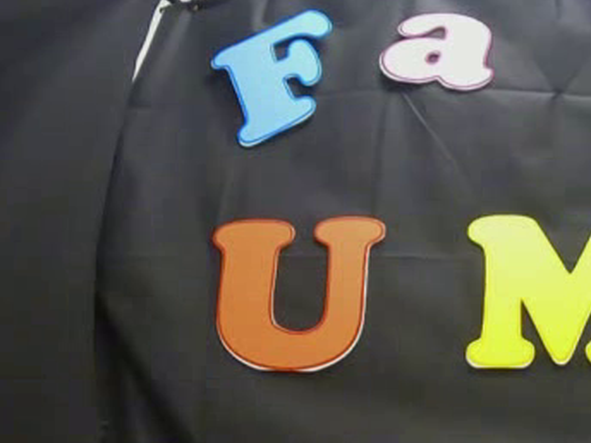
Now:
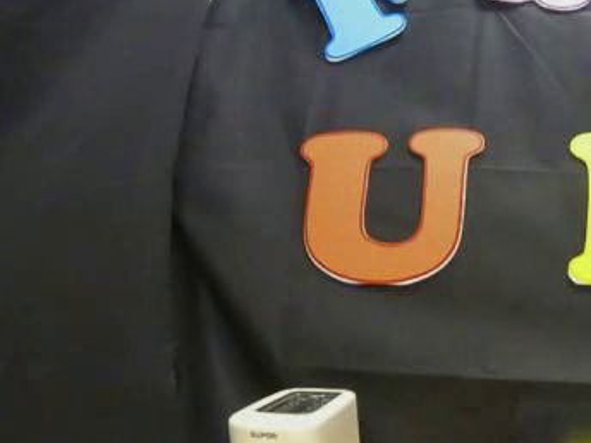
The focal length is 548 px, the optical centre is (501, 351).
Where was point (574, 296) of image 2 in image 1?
[472, 378]
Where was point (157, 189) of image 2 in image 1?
[82, 272]
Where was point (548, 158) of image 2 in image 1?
[447, 244]
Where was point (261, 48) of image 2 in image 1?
[180, 130]
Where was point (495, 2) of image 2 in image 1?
[400, 83]
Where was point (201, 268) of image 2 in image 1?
[125, 349]
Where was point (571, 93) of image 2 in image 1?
[470, 176]
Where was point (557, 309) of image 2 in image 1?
[456, 392]
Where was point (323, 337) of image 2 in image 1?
[236, 421]
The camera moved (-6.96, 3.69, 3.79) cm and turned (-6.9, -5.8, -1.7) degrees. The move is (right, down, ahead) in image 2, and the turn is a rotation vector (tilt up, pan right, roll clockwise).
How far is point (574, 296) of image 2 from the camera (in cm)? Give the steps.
Same point in image 1: (472, 378)
Lens distortion: too large to triangulate
Depth ≈ 79.7 cm
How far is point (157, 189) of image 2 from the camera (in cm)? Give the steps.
Same point in image 1: (82, 272)
Lens distortion: too large to triangulate
Depth ≈ 73.7 cm
